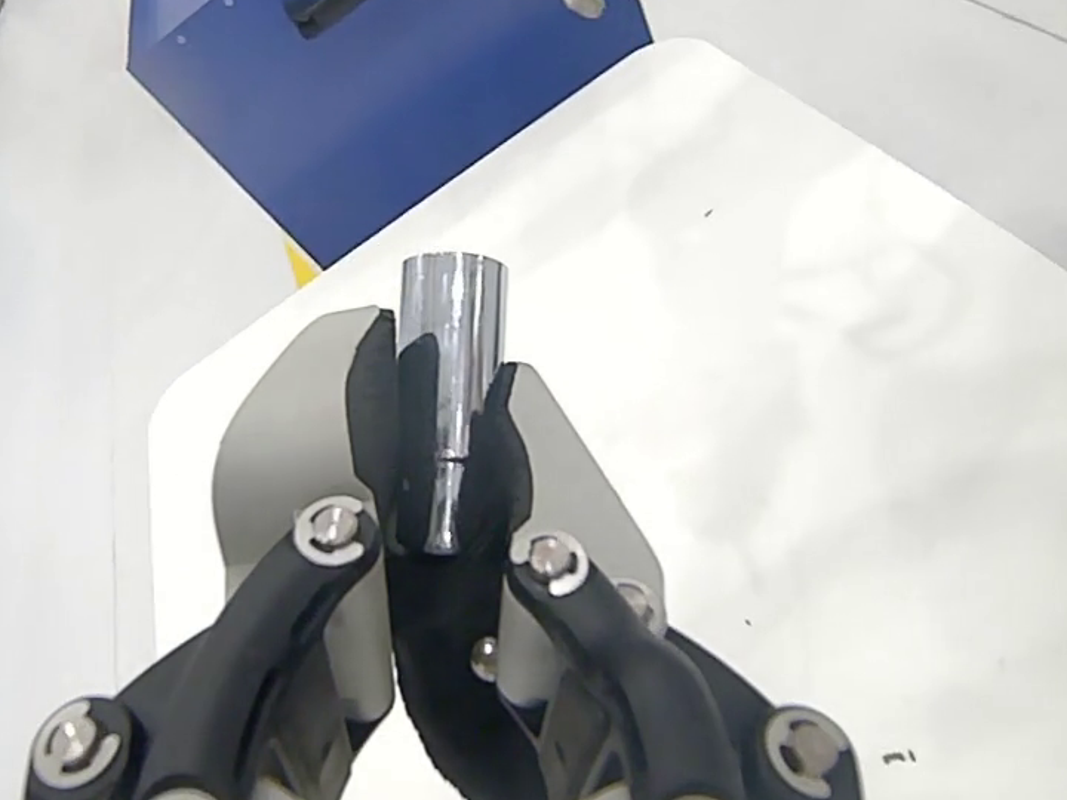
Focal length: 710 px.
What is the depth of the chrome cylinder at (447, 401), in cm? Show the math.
Real size ≈ 4.9 cm
Edges: (441, 553), (454, 251)
Size in pixels = √((454 − 441)² + (553 − 251)²) = 302 px
Distance = focal length × real size / size in pixels = 710 × 4.9 / 302 = 11.5 cm
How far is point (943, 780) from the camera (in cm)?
26.8
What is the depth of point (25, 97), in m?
3.902
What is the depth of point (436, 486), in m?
0.110
